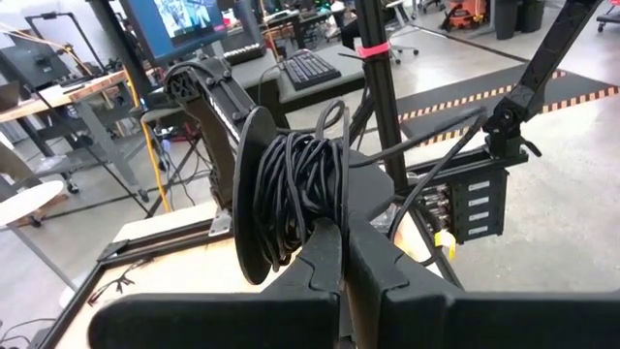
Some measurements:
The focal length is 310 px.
Q1. How much distance separates the camera from the point at (102,204)? Give it in m. Leave out the unit.
A1. 2.96

Q2. At what distance from the camera does the point at (497,57) appear? Give it in m. Leave out the unit.
A2. 3.13

Q3. Please tell me whether the point at (553,272) or the point at (115,216) is farther from the camera.
A3. point at (115,216)

Q4. Tell me: the point at (521,81) or the point at (15,246), which is nearer the camera?
A4. point at (521,81)

